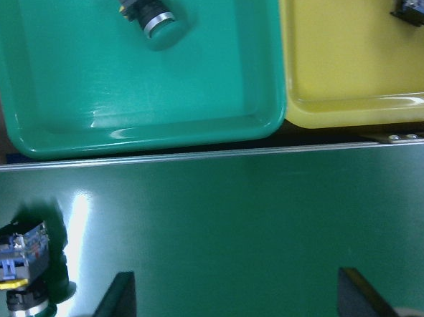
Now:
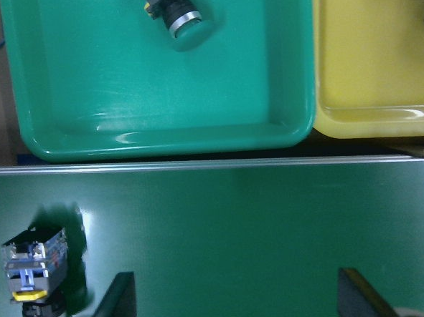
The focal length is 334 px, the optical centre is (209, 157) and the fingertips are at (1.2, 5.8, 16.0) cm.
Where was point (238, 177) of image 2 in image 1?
[218, 167]
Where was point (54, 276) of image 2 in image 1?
[35, 266]
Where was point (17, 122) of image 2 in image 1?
[4, 123]
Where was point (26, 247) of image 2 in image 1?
[7, 239]
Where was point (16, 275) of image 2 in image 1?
out of view
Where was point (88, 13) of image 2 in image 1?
[68, 17]
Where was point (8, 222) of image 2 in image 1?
out of view
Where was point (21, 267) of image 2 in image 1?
[3, 257]
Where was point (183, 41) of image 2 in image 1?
[157, 40]
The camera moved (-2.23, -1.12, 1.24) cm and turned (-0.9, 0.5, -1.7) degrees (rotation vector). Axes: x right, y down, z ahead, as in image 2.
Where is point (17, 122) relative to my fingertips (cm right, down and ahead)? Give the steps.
In image 1: (4, 123)
Lens distortion: small
Without the rotation = (4, 123) rotated by (0.9, -0.5, 1.7) degrees = (1, 111)
Shift in x = 1 - 17 = -16 px
Pixels from centre = 1 - 209 = -208 px
Depth = (focal length * move right - pixels from centre * move ahead) / shift = (334 * (-2.23) - (-208) * 1.24) / (-16) = (-744.82 - (-257.92)) / (-16) = -486.9 / (-16) = 30.4 cm
Right of the camera = (x - centre x) * depth / focal length = (17 - 209) * 30.4 / 334 = -17.5 cm
Down from the camera = (y - centre y) * depth / focal length = (122 - 157) * 30.4 / 334 = -3.2 cm
Offset = (right, down, depth) - fingertips = (-17.5, -3.2, 30.4) - (1.2, 5.8, 16.0) = (-18.7, -9.0, 14.4) cm
Between the fingers? no
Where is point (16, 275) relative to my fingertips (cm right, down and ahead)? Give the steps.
In image 1: out of view, so can't triangulate
Depth by eye ≈ 22.8 cm
Right of the camera = (x - centre x) * depth / focal length = (16 - 209) * 22.8 / 334 = -13.2 cm
Down from the camera = (y - centre y) * depth / focal length = (275 - 157) * 22.8 / 334 = 8.1 cm
Offset = (right, down, depth) - fingertips = (-13.2, 8.1, 22.8) - (1.2, 5.8, 16.0) = (-14.4, 2.3, 6.8) cm
Between the fingers? no
